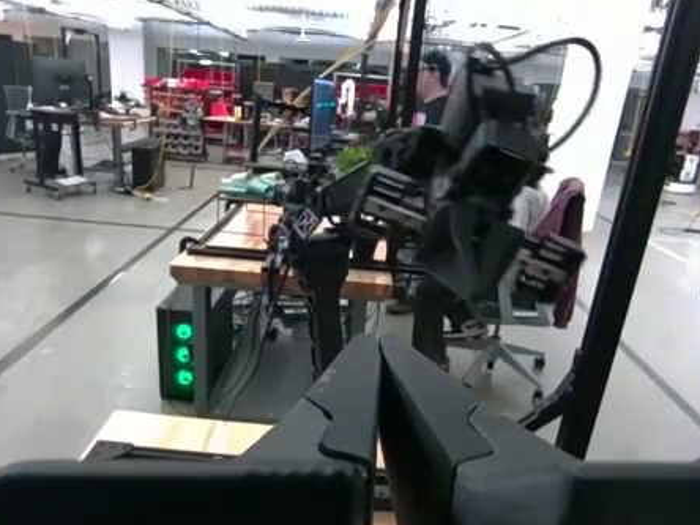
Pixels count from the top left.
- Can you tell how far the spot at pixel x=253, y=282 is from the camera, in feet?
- about 5.9 feet
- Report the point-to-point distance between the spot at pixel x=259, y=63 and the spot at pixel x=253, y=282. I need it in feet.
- about 13.9 feet
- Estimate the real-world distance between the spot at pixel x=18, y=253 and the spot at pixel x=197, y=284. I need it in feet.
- about 10.3 feet
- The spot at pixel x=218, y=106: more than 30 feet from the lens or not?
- no
